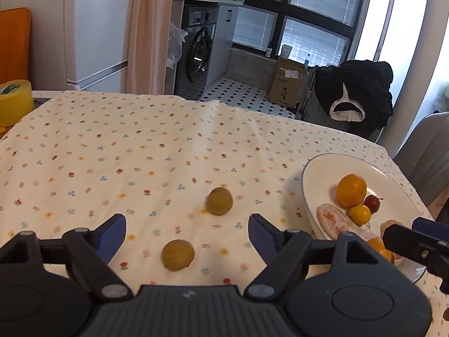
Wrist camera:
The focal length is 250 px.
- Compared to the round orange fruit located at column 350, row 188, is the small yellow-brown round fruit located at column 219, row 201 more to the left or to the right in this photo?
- Left.
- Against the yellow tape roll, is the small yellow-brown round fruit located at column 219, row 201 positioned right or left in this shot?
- Right.
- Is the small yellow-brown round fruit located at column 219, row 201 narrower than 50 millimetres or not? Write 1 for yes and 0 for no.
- 1
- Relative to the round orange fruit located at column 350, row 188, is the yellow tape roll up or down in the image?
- Up.
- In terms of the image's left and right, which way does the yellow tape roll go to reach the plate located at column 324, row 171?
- Right.
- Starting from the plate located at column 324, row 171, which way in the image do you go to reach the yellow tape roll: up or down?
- Up.
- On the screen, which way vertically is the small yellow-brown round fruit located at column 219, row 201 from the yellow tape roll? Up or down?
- Down.
